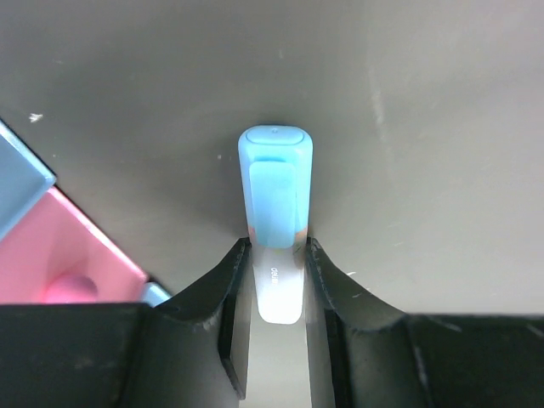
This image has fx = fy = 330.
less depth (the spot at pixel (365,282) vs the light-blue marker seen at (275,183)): light-blue marker seen at (275,183)
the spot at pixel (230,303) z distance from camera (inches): 3.2
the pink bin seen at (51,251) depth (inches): 5.5
